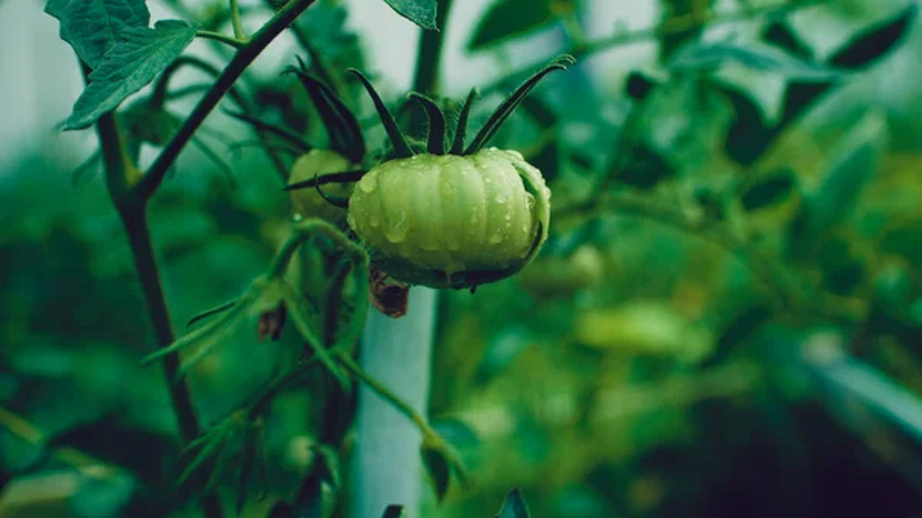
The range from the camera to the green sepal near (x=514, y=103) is 35 cm.
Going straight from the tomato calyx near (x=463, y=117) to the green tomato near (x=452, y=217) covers 3 cm.
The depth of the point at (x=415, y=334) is 47 cm.
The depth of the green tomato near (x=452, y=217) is 35 cm.
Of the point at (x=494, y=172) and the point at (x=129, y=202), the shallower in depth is the point at (x=494, y=172).
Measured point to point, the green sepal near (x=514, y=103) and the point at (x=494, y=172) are 2 cm apart.
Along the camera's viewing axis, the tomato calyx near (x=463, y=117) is 35 cm out.
